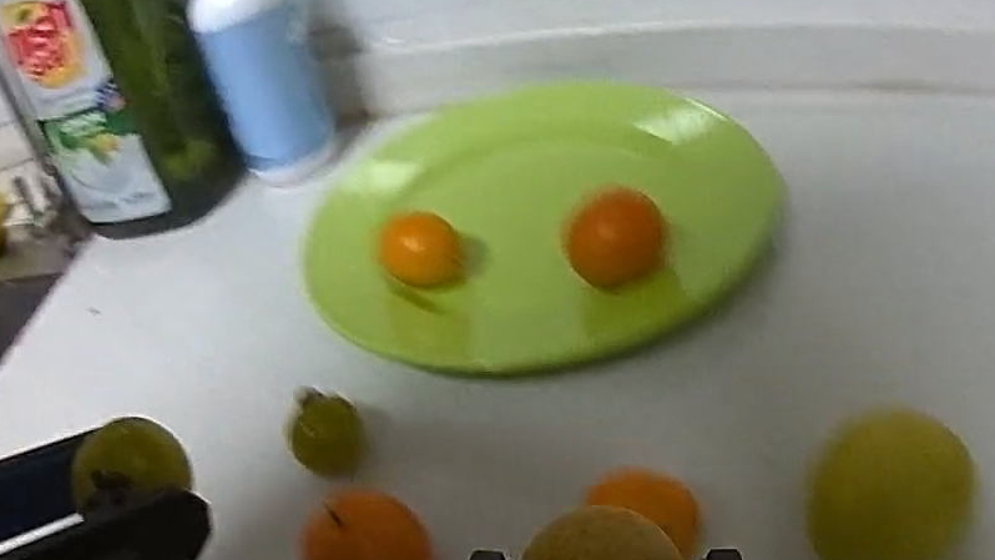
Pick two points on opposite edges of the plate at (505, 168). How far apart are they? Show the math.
Actual size ≈ 21.7 cm
Edges: (307, 288), (775, 171)
Size in the image = sqrt((775 - 307)^2 + (288 - 171)^2) = 482 px
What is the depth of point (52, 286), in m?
0.454
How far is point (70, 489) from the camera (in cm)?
14.8
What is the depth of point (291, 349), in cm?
32.5
